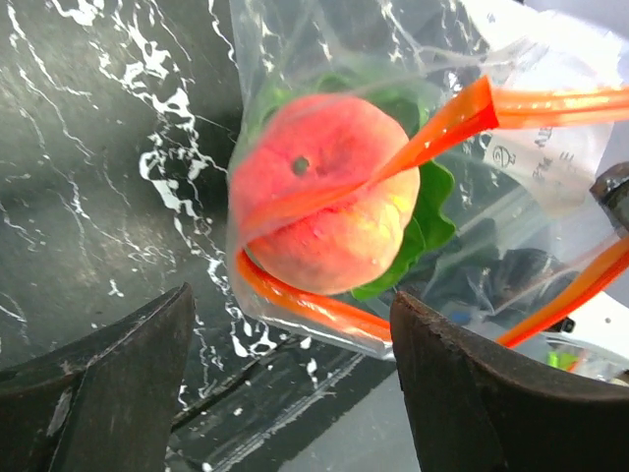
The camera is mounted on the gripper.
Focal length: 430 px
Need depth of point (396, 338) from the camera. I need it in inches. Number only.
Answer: 5.1
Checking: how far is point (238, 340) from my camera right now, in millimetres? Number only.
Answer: 389
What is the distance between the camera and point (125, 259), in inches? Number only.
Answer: 12.5
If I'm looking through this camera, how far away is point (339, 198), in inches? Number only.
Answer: 6.1
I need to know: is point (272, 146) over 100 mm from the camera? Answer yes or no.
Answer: yes
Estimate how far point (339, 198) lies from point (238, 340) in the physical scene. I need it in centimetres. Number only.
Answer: 27.1
